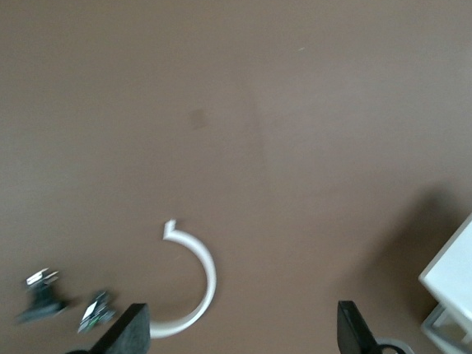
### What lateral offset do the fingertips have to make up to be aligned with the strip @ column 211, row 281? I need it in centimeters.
7.8 cm to the left

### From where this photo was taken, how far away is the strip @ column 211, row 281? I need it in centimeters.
Around 52.0 cm

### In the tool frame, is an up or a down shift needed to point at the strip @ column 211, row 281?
Down

